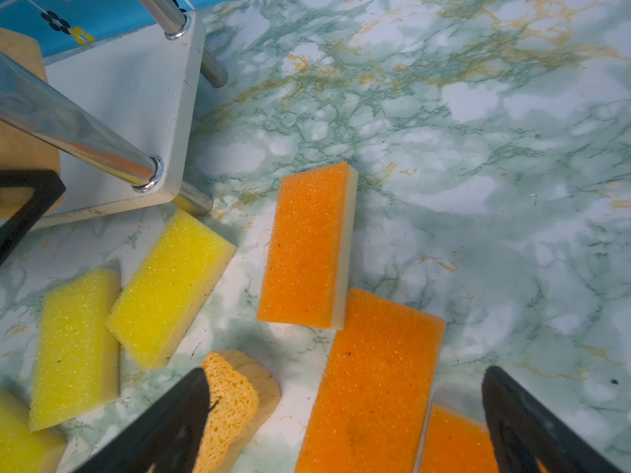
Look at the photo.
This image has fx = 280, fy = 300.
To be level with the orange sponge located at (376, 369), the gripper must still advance 5.9 cm.
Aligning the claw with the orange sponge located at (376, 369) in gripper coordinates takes 2.3 cm to the right and 7.5 cm down.
